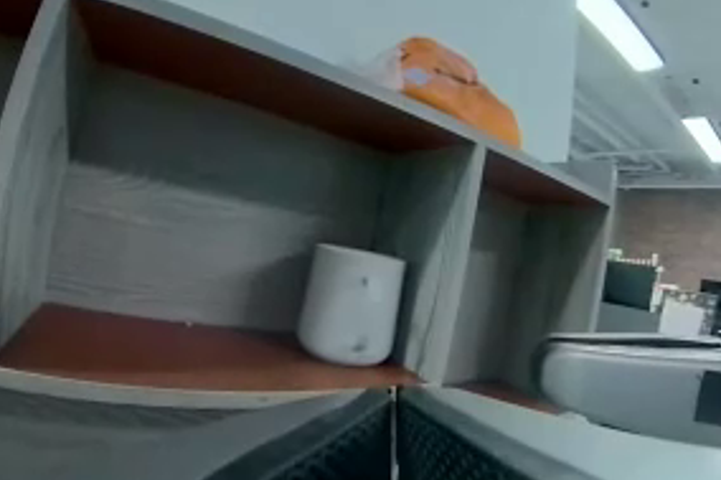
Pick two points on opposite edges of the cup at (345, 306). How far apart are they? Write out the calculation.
Physical size ≈ 7.9 cm
Endpoints: (304, 297), (396, 317)
Apparent size = √((396 - 304)² + (317 - 297)²) = 94 px
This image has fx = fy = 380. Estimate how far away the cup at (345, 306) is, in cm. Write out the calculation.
Depth = focal length × physical size / apparent size = 380 × 7.9 / 94 = 31.9 cm
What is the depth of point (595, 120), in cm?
357.3
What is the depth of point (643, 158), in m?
3.875
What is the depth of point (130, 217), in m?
0.286
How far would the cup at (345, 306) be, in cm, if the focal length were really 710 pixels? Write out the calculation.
Depth = focal length × physical size / apparent size = 710 × 7.9 / 94 = 59.7 cm
